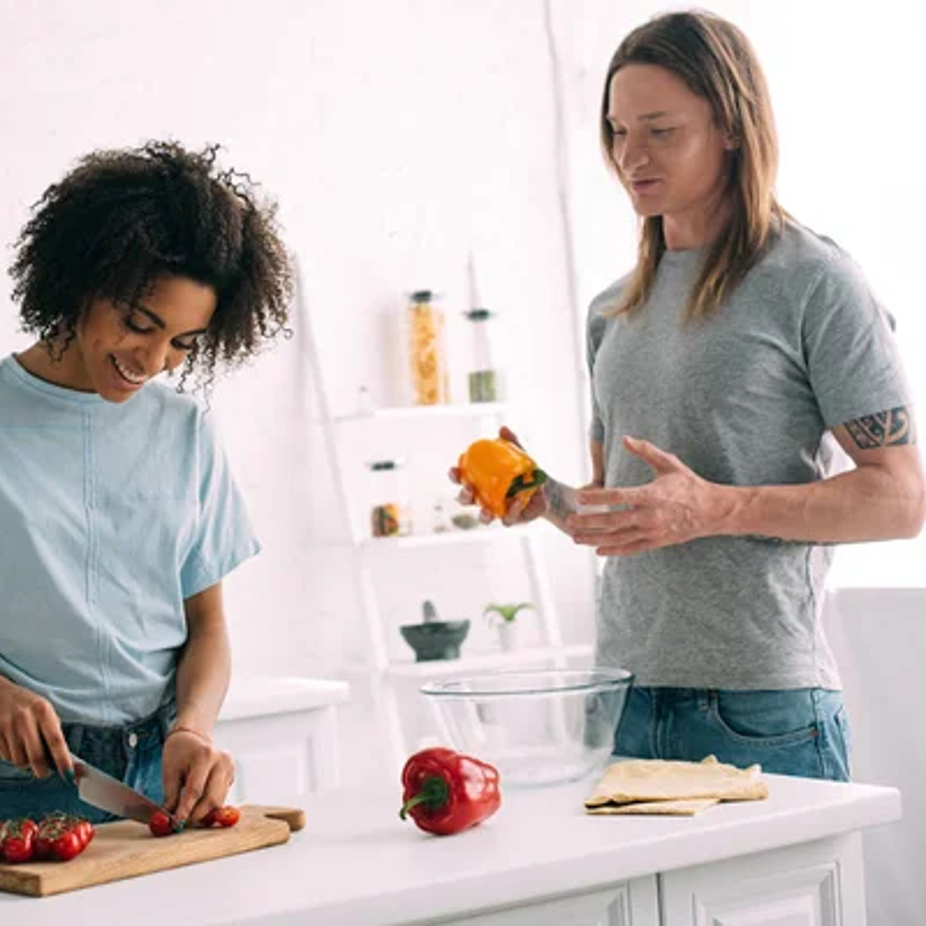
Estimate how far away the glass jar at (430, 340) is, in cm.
424.2
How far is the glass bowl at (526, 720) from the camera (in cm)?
188.0
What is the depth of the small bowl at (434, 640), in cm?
409.8
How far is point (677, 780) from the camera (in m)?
1.832
